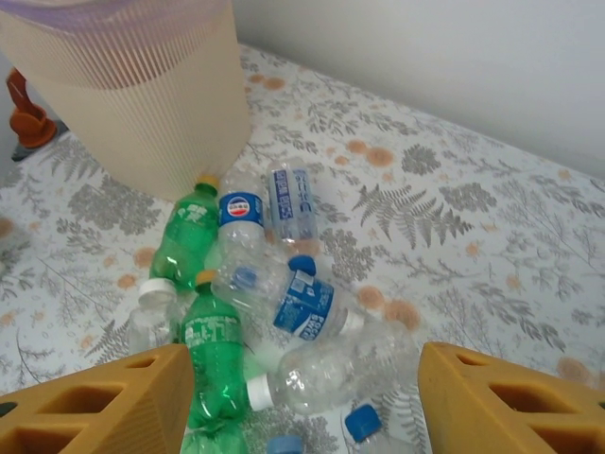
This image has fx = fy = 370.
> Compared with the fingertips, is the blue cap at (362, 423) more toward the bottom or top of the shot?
Bottom.
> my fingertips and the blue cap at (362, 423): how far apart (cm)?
27.8 cm.
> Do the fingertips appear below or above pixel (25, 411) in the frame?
Above.
